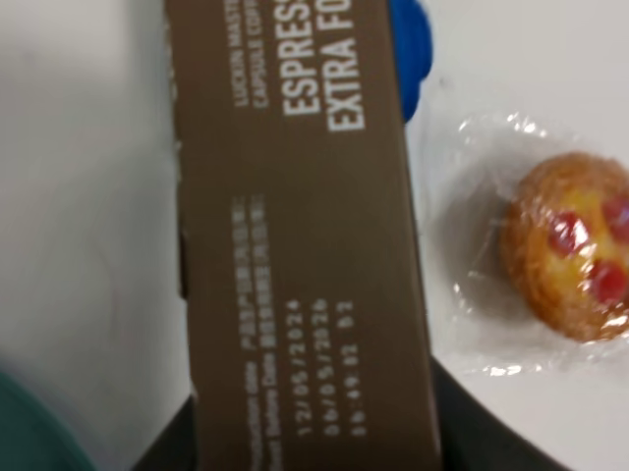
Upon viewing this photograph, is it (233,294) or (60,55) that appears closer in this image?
(233,294)

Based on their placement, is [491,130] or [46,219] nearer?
[46,219]

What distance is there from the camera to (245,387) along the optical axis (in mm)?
77

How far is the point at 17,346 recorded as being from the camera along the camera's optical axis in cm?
16.2

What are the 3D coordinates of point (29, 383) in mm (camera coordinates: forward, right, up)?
(163, -76, -41)

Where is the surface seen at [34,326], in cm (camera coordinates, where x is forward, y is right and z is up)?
(16.4, -7.6, -2.6)

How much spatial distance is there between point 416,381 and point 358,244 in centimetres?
1.9

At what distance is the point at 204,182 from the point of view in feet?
0.26

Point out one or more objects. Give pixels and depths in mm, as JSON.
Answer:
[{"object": "espresso capsule box", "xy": [295, 245], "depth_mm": 78}]

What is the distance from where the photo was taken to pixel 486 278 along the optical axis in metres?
0.21

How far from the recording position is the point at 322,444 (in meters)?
0.08

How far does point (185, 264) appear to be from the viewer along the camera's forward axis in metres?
0.08

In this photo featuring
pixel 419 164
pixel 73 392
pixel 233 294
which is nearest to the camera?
pixel 233 294

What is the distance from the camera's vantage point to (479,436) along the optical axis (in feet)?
0.26

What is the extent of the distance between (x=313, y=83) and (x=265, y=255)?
2.4 centimetres

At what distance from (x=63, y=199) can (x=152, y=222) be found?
0.082 feet

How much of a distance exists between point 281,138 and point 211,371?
0.104 feet

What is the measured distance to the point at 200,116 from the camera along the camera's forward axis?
0.08 meters
